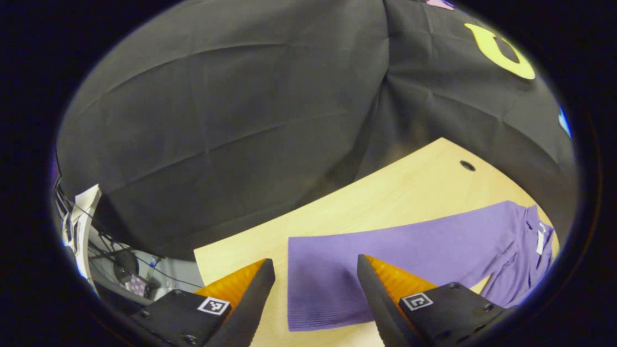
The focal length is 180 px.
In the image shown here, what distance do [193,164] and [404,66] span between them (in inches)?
46.00

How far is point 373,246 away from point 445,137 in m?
0.787

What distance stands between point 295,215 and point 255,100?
55.3 cm

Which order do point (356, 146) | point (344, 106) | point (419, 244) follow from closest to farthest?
point (419, 244) → point (344, 106) → point (356, 146)

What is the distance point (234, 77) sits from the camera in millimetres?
508

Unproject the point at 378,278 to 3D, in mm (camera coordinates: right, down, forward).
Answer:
(49, 84, 97)

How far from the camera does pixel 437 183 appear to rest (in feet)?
0.990

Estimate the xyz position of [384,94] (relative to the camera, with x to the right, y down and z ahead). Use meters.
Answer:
(0.463, -0.561, 0.914)

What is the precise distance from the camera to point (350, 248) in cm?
19.3

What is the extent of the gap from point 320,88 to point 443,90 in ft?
1.961

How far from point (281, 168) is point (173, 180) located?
0.488 meters

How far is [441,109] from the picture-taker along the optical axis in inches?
24.09

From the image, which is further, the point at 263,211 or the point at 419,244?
the point at 263,211

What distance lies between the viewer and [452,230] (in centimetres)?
19.2

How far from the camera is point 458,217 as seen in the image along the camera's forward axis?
213 mm

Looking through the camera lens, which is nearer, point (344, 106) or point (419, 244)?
point (419, 244)

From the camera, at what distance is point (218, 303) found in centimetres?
6.0

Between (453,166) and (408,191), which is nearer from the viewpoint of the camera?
(408,191)

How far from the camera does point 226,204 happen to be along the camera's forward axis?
0.731m

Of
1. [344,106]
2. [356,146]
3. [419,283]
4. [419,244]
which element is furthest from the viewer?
[356,146]

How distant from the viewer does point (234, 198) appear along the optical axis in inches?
29.25

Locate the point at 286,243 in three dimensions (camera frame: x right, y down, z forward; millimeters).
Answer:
(-28, 102, 208)

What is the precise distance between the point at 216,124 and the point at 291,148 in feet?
1.171
